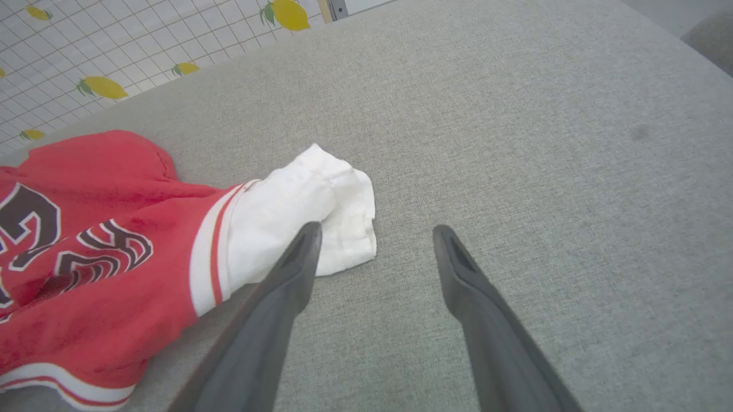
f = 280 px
Tell me which of the lemon-patterned tiled wall at (115, 46) and the surface at (477, 90) sits nearer to the lens.
the surface at (477, 90)

Tell me which of the surface at (347, 23) and the surface at (629, 225) sits nearer to the lens.
the surface at (629, 225)

Tell me which of the surface at (592, 252) and the surface at (359, 98) sits nearer to the lens.
the surface at (592, 252)

